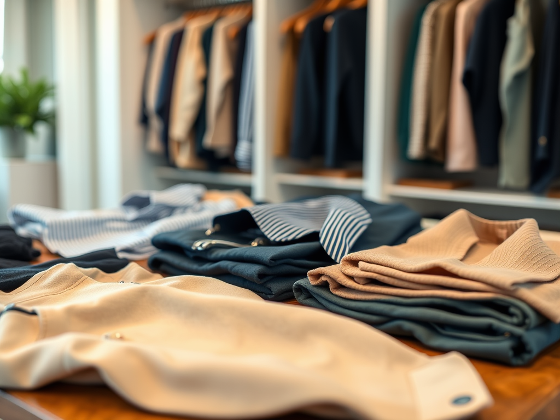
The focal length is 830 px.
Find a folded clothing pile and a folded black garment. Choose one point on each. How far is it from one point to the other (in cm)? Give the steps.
Folded clothing pile: at (283, 241), depth ~ 116.9 cm
Folded black garment: at (238, 262), depth ~ 112.5 cm
Offset in the image plane ~ 6.5 cm
Depth offset = 116.9 - 112.5 = 4.4 cm
Total distance = sqrt(offset in the image plane**2 + depth offset**2) = sqrt(6.5**2 + 4.4**2) = 7.8 cm
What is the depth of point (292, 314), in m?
0.926
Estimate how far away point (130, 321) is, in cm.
96.4
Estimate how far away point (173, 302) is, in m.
0.970
